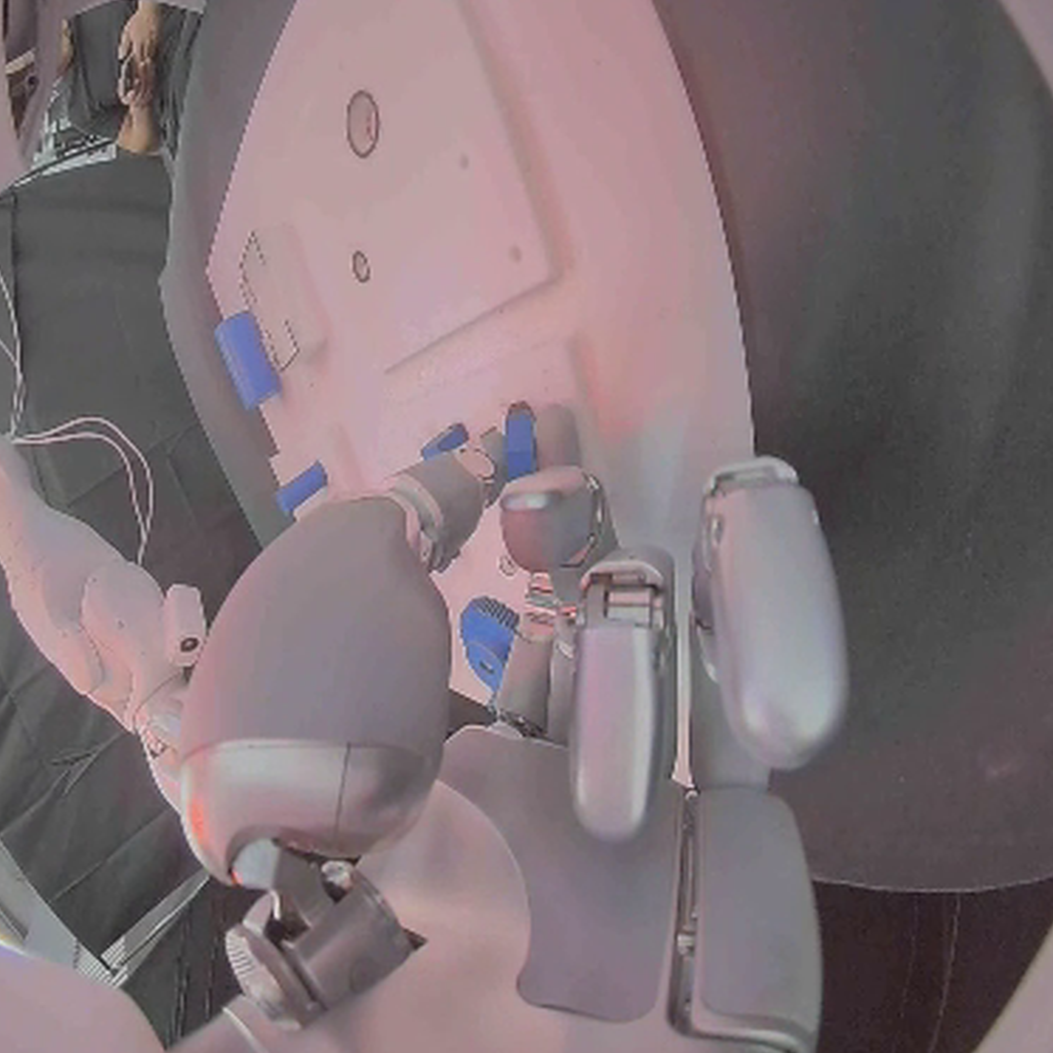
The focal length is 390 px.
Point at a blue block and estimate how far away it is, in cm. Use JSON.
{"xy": [249, 368], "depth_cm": 26.1}
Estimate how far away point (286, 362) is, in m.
0.219
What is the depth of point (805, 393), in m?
0.088
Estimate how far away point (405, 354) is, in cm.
16.9
